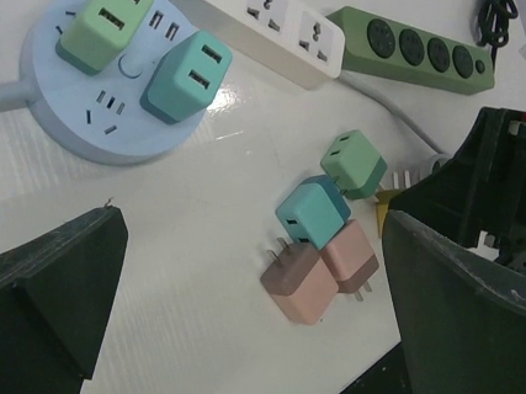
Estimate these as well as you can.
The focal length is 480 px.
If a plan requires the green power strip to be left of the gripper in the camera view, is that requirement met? No
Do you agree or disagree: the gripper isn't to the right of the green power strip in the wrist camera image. Agree
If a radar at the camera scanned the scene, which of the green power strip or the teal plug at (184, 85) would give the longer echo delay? The green power strip
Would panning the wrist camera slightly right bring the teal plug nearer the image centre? No
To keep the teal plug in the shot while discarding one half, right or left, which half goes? Right
